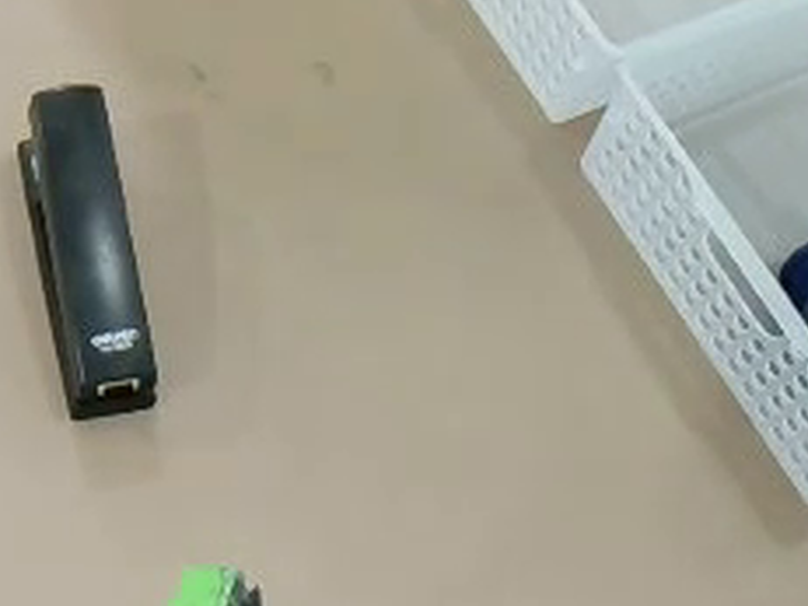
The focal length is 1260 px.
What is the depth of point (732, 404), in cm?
55.2
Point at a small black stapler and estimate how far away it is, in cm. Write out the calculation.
Position in the image: (71, 176)
Edge pixels: (53, 88), (116, 412)
Span in the image = √((116 − 53)² + (412 − 88)²) = 330 px
Real span ≈ 11.9 cm
Depth = focal length × real span ÷ span in the image = 1260 × 11.9 ÷ 330 = 45.4 cm
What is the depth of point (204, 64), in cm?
53.2
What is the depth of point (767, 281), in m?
0.503
